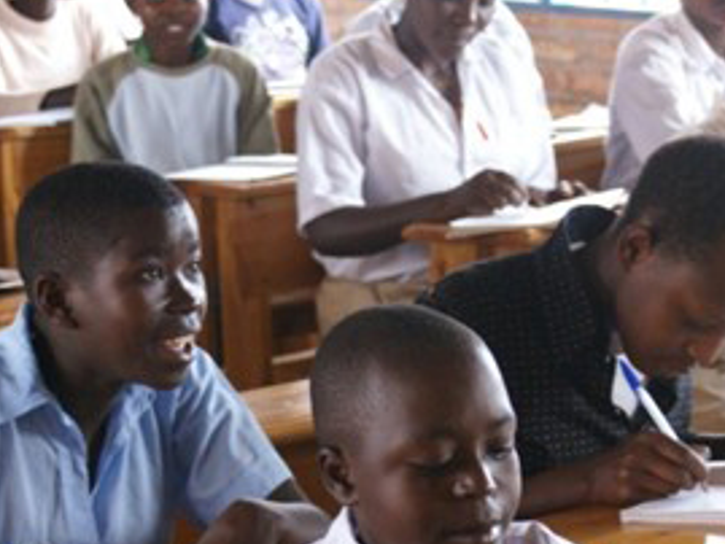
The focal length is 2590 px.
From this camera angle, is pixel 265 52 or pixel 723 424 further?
pixel 265 52

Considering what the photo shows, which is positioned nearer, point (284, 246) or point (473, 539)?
point (473, 539)

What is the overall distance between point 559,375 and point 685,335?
212 millimetres

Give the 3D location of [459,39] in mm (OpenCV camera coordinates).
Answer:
(193, -463, 5145)

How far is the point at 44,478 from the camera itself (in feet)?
8.40

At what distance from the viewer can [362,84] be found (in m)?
5.12

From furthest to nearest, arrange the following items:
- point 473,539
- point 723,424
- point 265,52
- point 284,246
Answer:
point 265,52, point 284,246, point 723,424, point 473,539

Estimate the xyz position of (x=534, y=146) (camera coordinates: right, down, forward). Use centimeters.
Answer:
(36, -26, 541)

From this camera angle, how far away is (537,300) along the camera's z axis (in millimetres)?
2925

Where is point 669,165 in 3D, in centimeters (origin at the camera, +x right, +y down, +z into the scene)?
(34, -12, 283)

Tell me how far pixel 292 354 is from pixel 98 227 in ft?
12.2

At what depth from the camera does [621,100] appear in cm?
561

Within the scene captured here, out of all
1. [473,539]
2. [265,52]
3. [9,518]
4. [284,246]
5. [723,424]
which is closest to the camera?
[473,539]

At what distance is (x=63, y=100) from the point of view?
6.60 m

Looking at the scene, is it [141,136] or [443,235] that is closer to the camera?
[443,235]

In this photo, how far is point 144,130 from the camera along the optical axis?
594cm

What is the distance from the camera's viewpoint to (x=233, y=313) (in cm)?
555

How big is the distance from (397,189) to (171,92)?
0.97 meters

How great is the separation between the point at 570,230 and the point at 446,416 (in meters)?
0.94

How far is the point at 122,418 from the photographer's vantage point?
8.60 ft

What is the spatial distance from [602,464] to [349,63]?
93.9 inches

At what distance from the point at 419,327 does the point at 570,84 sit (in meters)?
6.40

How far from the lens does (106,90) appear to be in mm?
5975
